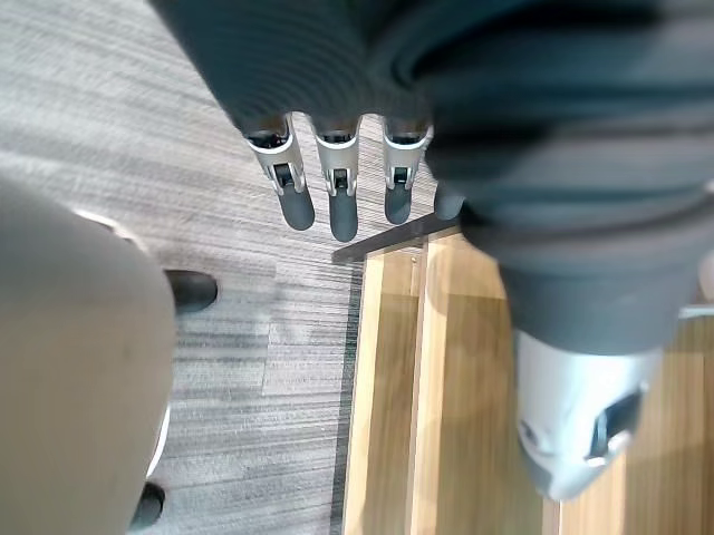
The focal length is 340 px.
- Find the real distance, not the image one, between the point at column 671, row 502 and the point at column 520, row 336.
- Approx. 11.5 inches.
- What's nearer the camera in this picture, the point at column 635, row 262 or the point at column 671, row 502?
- The point at column 635, row 262.
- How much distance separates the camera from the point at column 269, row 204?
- Approx. 22.3 inches.
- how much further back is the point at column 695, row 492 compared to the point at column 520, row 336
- Approx. 7.2 inches.
